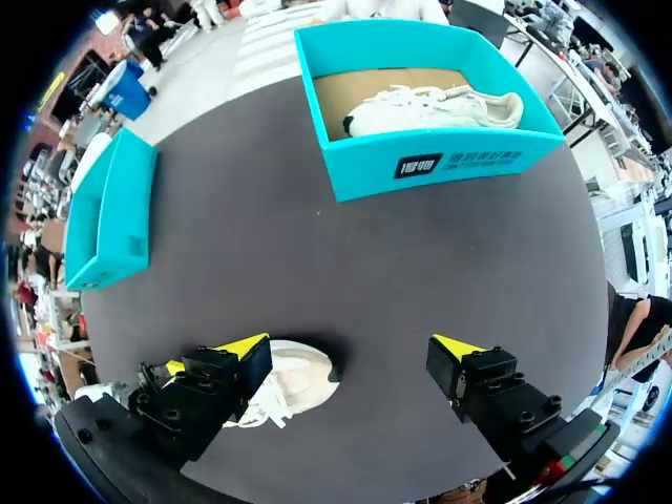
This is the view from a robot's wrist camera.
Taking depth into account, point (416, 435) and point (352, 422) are eleven centimetres apart.
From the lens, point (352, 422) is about twenty-eight centimetres away.
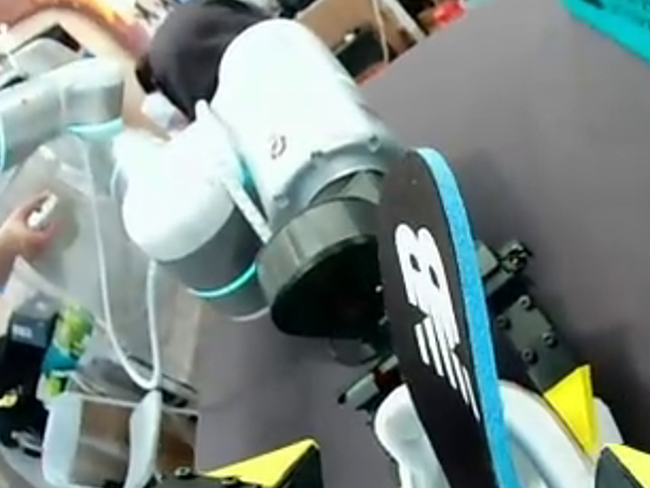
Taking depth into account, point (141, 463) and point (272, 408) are one hundred forty-eight centimetres apart.
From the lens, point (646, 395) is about eighteen centimetres away.
